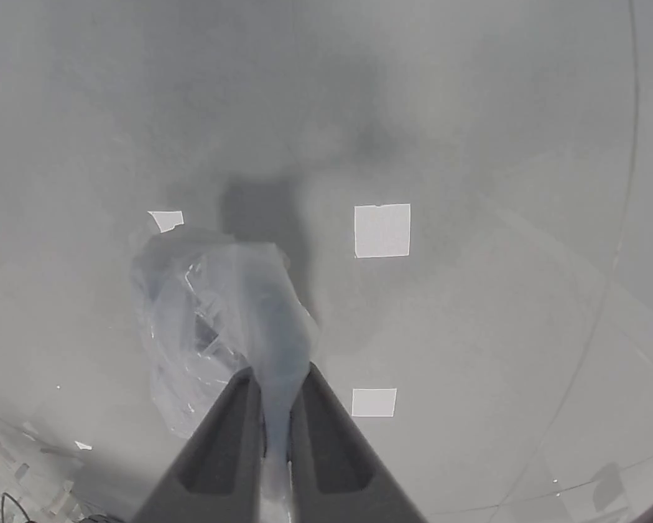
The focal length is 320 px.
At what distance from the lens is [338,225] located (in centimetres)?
16.0

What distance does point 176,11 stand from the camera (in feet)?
0.380

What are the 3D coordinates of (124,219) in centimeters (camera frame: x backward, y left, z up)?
(-16.7, 12.0, 2.2)

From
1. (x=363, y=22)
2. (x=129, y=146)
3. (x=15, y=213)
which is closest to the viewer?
(x=363, y=22)

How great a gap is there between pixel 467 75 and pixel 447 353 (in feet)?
0.492

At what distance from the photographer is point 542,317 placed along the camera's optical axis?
0.577 feet

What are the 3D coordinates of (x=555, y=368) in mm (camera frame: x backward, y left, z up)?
(-193, -153, -76)

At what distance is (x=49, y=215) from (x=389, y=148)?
0.222 metres

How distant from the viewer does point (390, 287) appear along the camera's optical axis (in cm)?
17.3

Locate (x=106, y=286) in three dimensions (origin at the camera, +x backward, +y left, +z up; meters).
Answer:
(-0.189, 0.148, -0.021)

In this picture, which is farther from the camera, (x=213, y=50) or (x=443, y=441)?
(x=443, y=441)

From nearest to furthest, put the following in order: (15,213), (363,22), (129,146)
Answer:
1. (363,22)
2. (129,146)
3. (15,213)

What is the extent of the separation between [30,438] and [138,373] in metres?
0.350

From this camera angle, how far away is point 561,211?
0.491ft

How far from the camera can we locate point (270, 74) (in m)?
0.130

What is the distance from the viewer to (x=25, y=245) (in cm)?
18.3

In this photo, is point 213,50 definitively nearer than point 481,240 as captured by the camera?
Yes

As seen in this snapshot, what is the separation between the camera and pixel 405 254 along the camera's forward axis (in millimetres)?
165

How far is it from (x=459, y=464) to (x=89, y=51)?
1.275 ft

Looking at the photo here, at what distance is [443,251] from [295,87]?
108mm

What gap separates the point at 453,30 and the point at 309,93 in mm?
72

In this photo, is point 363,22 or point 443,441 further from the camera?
point 443,441

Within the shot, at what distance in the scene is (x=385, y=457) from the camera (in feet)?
0.780
